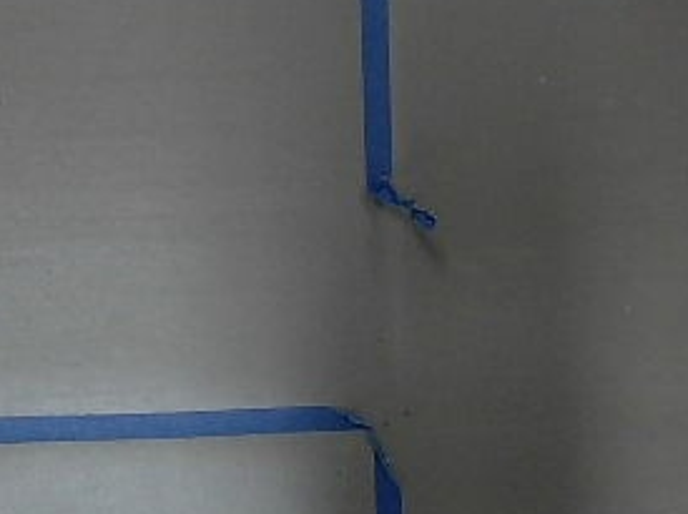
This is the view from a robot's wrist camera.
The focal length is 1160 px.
Depth of the spot at pixel (101,8) from the viewer? Use a full sentence.
Seen from the camera, the spot at pixel (101,8) lies at a depth of 42.7cm.
How far back from the lens is the spot at pixel (259,287)? Use a full sentence.
The camera is separated from the spot at pixel (259,287) by 43.6cm.
From this vantage point, how far off is the spot at pixel (267,224)? Use a full sentence.
From where the picture was taken, the spot at pixel (267,224) is about 43.4cm away.
the depth at the spot at pixel (428,26)? Use a full sentence.
The spot at pixel (428,26) appears at a camera distance of 43.2cm.
please estimate depth for the spot at pixel (116,404)
Use a full sentence.
Relative to the camera, the spot at pixel (116,404) sits at a depth of 43.7cm.
Quick one: depth of the spot at pixel (38,56)? Use a full sentence.
The estimated depth of the spot at pixel (38,56) from the camera is 42.7cm.
Find the distance between the spot at pixel (385,389) and the camera. Use a full sentence.
The spot at pixel (385,389) sits 44.1cm from the camera.
